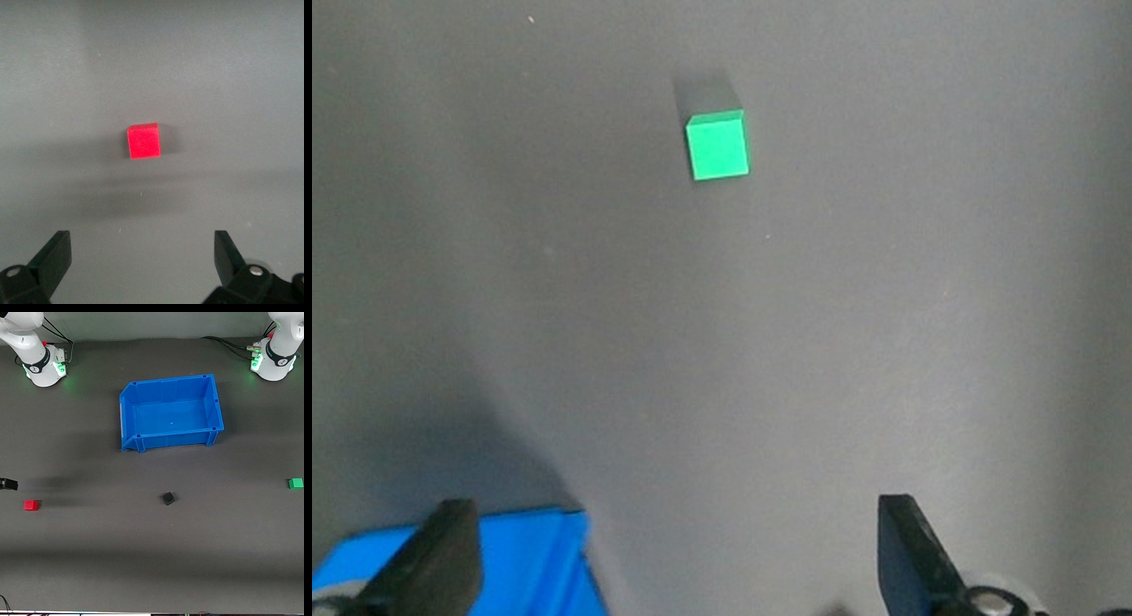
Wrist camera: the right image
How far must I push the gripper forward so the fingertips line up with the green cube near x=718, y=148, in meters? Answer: 0.277 meters
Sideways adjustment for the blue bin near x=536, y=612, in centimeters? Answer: 12.8 centimeters to the left
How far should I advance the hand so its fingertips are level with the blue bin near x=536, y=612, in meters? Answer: 0.315 meters
